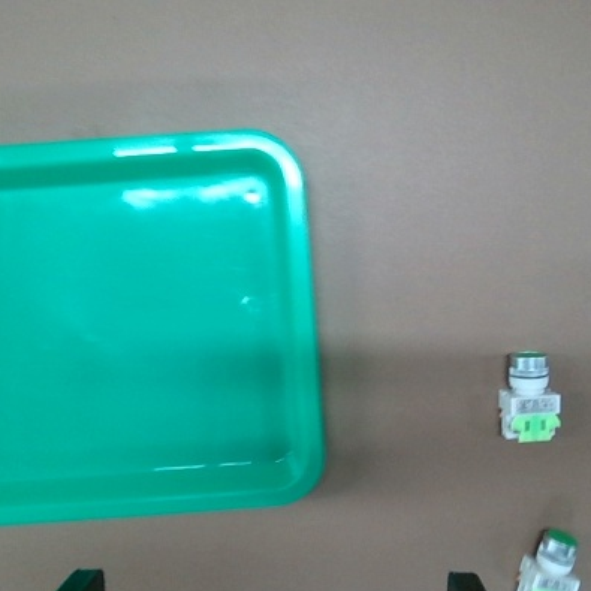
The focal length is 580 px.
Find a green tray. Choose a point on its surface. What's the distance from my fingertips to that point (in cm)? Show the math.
Where the fingertips would meet: at (277, 584), depth: about 16.4 cm
Green tray: at (75, 329), depth: about 42.6 cm
Ahead = object depth - fingertip depth = 42.6 - 16.4 = 26.2 cm
Right of the fingertips: about -16.6 cm
Down from the fingertips: about -8.9 cm
Total distance = sqrt(ahead^2 + right^2 + down^2) = sqrt(26.2^2 + (-16.6)^2 + (-8.9)^2) = 32.3 cm
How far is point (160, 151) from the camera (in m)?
0.376
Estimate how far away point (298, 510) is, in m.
0.460
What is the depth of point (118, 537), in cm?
46.1
